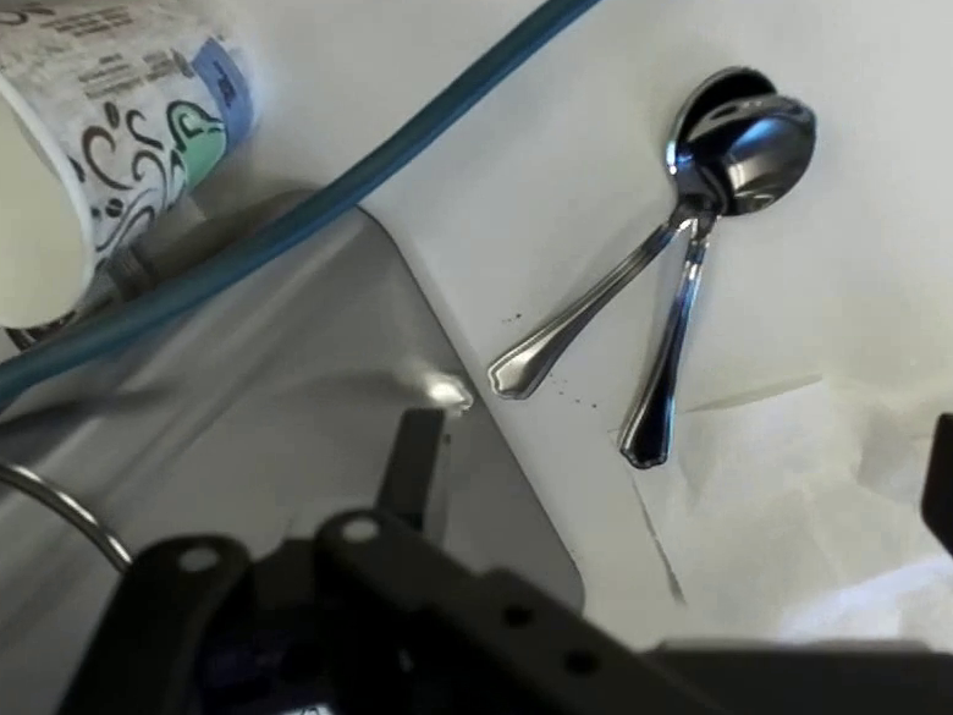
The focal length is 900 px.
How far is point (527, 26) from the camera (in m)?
0.243
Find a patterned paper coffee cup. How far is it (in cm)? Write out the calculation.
Pixel: (155, 119)
Edge pixels: (21, 8), (43, 326)
Size in the image = √((43 − 21)² + (326 − 8)²) = 319 px
True size ≈ 8.7 cm
Distance from the camera = focal length × true size ÷ size in the image = 900 × 8.7 ÷ 319 = 24.5 cm
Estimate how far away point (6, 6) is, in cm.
34.2
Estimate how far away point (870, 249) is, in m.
0.291
